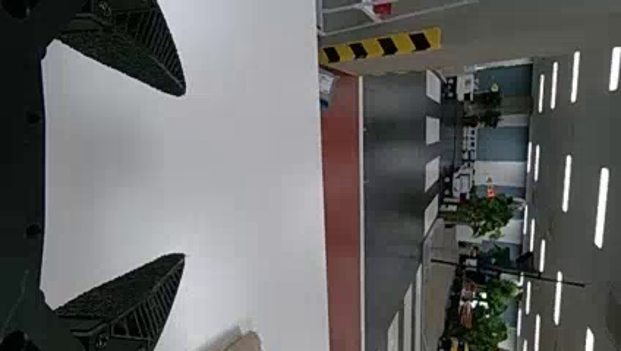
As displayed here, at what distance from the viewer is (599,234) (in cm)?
490.4

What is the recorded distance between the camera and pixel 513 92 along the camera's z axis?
11.546 metres

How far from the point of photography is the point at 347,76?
8.929 feet

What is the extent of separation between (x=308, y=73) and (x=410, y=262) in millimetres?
5248

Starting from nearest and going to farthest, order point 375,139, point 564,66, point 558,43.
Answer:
1. point 558,43
2. point 375,139
3. point 564,66

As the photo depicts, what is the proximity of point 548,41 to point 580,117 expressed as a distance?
5.954m

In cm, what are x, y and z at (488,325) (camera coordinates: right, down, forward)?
(523.3, 446.3, 924.9)

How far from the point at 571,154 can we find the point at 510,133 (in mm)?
5435

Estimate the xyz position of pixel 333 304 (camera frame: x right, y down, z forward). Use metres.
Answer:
(0.189, 1.101, 2.660)

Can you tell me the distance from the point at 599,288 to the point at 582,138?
288.7cm

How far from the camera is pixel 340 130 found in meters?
2.636

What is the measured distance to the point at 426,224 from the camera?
21.451 feet

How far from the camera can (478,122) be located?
12156 millimetres

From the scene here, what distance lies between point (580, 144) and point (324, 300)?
303.58 inches

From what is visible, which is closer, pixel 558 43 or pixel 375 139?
pixel 558 43

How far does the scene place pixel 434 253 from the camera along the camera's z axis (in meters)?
7.101

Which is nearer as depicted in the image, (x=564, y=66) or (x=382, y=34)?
(x=382, y=34)

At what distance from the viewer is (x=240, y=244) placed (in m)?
0.363

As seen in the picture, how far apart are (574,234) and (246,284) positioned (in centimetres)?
794.4

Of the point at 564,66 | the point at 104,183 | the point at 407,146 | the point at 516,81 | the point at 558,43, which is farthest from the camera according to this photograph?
the point at 516,81

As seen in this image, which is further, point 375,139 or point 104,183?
point 375,139

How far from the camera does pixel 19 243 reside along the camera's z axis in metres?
0.094

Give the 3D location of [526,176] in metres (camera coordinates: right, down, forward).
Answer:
(7.802, 0.073, 11.370)
